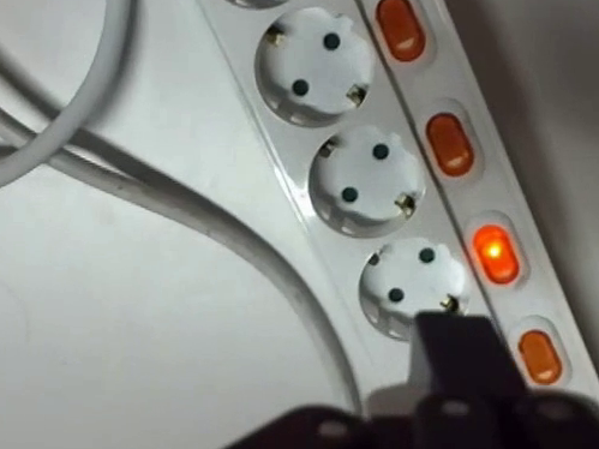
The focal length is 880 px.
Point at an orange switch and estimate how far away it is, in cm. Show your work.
Position in the image: (445, 130)
Edge pixels: (437, 114), (462, 174)
Size in the image = sqrt((462 - 437)^2 + (174 - 114)^2) = 65 px
Physical size: about 2.2 cm
Depth = focal length * physical size / size in the image = 880 * 2.2 / 65 = 29.8 cm
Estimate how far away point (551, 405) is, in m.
0.129
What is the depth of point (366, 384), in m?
0.353
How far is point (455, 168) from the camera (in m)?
0.297
